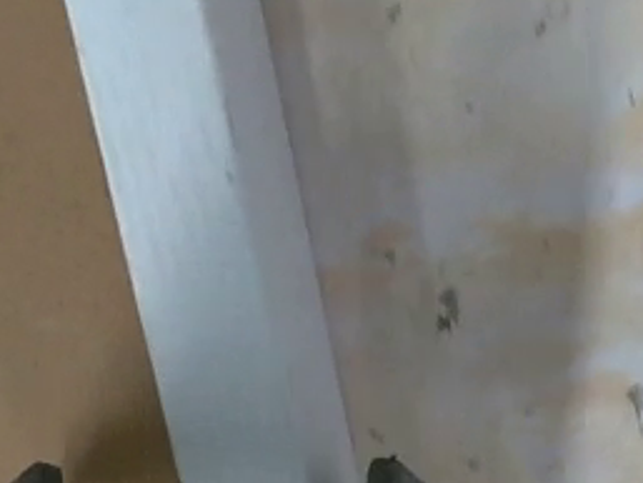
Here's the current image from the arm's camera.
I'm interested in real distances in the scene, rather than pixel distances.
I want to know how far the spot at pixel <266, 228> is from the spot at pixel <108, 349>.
0.033 m.
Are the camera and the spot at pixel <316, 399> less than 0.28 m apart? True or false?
True.
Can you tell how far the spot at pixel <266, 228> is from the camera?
0.141 m.
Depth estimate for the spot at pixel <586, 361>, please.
0.153 m.
